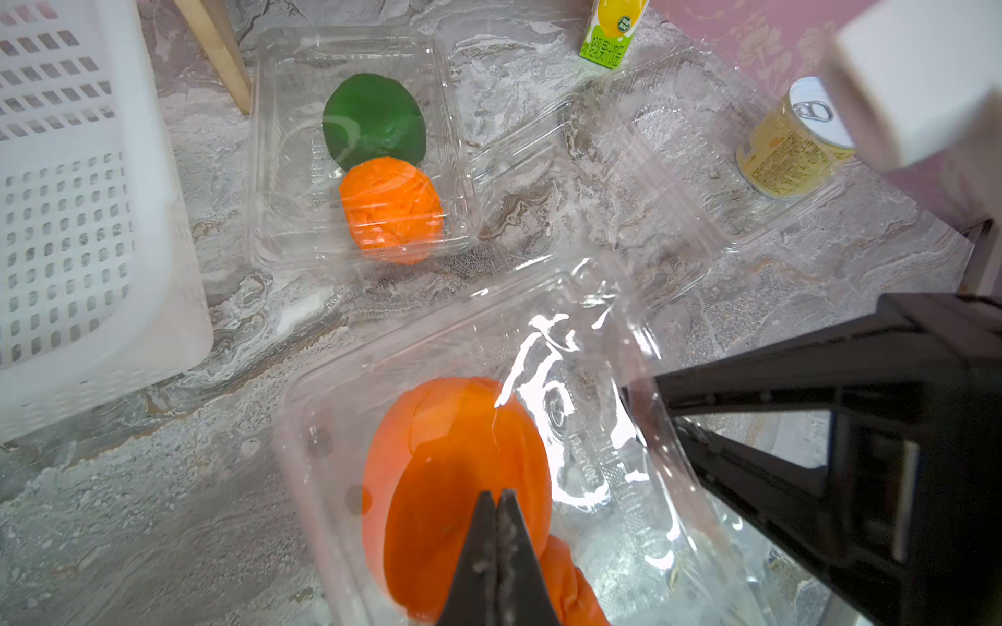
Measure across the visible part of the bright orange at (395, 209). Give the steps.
Real size ≈ 5.8 cm
Edge pixels: (348, 224), (438, 197)
Apparent size = √((438 - 348)² + (224 - 197)²) = 94 px
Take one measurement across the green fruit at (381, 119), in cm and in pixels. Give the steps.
Real size ≈ 6.9 cm
Edge pixels: (322, 124), (422, 117)
Apparent size = √((422 - 322)² + (124 - 117)²) = 100 px
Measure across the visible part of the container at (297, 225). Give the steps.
Real size ≈ 17.3 cm
Edge pixels: (251, 149), (463, 145)
Apparent size = √((463 - 251)² + (149 - 145)²) = 212 px
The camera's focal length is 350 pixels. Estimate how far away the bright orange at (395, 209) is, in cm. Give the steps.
Distance = focal length · real size / apparent size = 350 · 5.8 / 94 = 21.6 cm
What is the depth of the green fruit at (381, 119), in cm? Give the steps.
Distance = focal length · real size / apparent size = 350 · 6.9 / 100 = 24.1 cm
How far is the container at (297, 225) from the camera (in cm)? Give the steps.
Distance = focal length · real size / apparent size = 350 · 17.3 / 212 = 28.6 cm
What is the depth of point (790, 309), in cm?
29.2
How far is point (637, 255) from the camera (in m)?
0.29
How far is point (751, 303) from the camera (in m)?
0.29
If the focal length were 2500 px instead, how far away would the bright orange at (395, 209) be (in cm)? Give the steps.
Distance = focal length · real size / apparent size = 2500 · 5.8 / 94 = 154.3 cm
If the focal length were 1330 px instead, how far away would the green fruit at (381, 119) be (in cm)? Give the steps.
Distance = focal length · real size / apparent size = 1330 · 6.9 / 100 = 91.8 cm
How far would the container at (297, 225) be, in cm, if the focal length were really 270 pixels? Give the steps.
Distance = focal length · real size / apparent size = 270 · 17.3 / 212 = 22.0 cm
